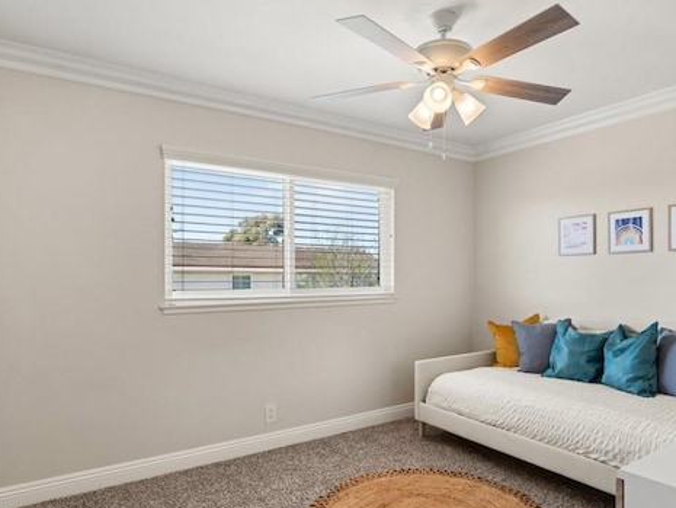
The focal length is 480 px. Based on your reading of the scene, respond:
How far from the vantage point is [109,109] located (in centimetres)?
310

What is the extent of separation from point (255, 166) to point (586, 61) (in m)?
2.24

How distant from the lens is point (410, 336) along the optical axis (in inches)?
165

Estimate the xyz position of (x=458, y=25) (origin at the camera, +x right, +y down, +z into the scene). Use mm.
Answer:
(605, -1131, 2403)

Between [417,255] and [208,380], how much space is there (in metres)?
2.02

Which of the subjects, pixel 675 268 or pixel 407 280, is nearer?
pixel 675 268

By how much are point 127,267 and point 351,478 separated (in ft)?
6.23

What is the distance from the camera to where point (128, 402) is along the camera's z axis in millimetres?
3078

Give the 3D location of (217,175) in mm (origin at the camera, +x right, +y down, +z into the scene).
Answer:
(-827, -541, 3495)

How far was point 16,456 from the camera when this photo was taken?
2.78 meters

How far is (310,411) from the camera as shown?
3.69 m

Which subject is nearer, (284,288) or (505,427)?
(505,427)

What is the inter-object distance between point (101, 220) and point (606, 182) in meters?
3.51

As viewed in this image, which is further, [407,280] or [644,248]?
[407,280]

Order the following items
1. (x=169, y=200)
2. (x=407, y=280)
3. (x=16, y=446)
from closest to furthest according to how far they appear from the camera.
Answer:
(x=16, y=446)
(x=169, y=200)
(x=407, y=280)

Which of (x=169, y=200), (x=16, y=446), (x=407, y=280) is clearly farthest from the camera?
(x=407, y=280)

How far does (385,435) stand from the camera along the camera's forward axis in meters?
3.70

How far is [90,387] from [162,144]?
5.07ft

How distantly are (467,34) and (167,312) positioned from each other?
7.93ft

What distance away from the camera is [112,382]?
9.96 ft

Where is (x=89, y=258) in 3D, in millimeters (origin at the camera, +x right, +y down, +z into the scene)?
(-1448, 32, 3003)

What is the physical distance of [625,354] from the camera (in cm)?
292

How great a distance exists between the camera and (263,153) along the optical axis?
360cm
